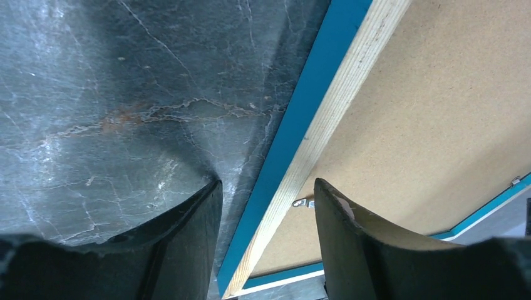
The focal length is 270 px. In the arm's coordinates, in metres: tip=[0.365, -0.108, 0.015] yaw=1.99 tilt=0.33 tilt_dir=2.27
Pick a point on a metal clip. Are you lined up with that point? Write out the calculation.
Metal clip: pixel (302, 202)
Spot straight below the gripper: (266, 184)
Offset right in the image ≈ 0.026 m
Offset up in the image ≈ -0.031 m
Image right, in the arm's axes = (cos(yaw), sin(yaw)) = (cos(1.99), sin(1.99)) = (-0.407, 0.913)
Image up, in the arm's axes = (-sin(yaw), cos(yaw)) = (-0.913, -0.407)
Move = offset right × image right + offset up × image up = 0.026 × (-0.407, 0.913) + (-0.031) × (-0.913, -0.407) = (0.018, 0.036) m
Target = tip + move = (0.365, -0.108) + (0.018, 0.036) = (0.383, -0.072) m
Length of the move = √(0.018² + 0.036²) = 0.040 m
Lined up (within 0.02 m)? 0.040 ≥ 0.02, so no
